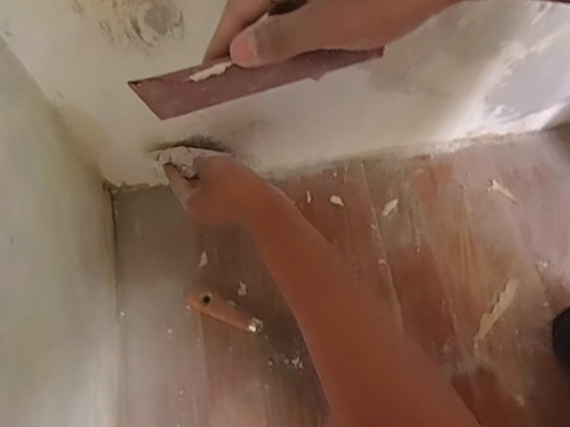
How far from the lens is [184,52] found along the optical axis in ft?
1.253

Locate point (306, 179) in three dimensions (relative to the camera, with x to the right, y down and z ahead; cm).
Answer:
(2.7, -4.5, 59.9)

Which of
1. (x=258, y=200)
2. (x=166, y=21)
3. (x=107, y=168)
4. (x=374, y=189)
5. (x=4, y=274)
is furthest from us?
(x=374, y=189)

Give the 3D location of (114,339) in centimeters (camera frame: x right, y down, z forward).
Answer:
(-19.5, 14.4, 52.1)

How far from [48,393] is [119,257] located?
0.229m

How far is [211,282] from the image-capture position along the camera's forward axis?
0.547 metres

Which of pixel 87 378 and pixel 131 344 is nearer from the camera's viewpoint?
pixel 87 378

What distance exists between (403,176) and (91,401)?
0.441 m

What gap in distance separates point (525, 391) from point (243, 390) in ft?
1.015

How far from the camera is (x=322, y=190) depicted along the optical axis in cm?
59.3

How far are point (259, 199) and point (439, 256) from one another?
261 millimetres

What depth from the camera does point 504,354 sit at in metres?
0.517

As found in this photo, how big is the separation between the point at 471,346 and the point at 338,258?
9.54 inches

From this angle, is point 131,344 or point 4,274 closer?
point 4,274

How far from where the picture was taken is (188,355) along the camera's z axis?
519 mm

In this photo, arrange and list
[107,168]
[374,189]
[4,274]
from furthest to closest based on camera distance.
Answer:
[374,189] → [107,168] → [4,274]

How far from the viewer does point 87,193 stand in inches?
19.89

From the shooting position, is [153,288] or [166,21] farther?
[153,288]

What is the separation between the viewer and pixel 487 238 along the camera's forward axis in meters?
0.570

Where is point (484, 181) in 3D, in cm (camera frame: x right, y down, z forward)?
(25.9, -4.1, 60.0)

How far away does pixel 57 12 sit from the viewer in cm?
32.9

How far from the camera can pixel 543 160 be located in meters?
0.607
